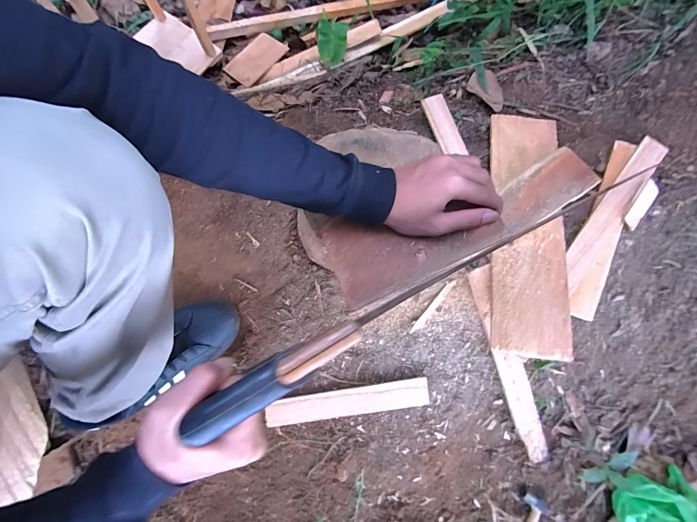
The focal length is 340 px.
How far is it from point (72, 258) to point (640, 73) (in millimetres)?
813

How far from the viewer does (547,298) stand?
475 millimetres

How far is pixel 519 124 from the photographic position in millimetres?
581

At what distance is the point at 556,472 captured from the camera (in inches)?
22.38

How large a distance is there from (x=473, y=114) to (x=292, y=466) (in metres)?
0.684

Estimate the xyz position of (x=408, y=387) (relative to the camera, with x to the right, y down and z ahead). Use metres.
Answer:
(0.088, 0.187, 0.499)

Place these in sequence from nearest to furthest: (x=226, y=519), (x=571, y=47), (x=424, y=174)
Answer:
(x=424, y=174)
(x=226, y=519)
(x=571, y=47)

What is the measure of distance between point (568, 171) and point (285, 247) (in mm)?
465

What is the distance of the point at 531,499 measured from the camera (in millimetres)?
581

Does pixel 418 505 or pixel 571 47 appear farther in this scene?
pixel 571 47

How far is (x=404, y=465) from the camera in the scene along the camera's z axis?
0.524 meters

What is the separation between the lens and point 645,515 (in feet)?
1.802

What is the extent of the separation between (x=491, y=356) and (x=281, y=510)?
1.396 ft

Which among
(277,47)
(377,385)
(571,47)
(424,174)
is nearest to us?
(424,174)

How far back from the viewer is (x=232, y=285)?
56.5 cm

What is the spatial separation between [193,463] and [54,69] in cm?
27.0

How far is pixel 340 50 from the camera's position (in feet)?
2.700

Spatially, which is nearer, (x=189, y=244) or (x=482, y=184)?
(x=482, y=184)

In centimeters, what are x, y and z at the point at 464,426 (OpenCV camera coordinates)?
(18.2, 25.9, 53.0)

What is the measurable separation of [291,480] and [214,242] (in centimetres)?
41.1

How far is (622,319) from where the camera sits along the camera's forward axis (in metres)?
0.514

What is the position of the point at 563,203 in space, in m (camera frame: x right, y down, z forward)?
(0.328, -0.087, 0.515)

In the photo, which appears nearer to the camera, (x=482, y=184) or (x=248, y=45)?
(x=482, y=184)
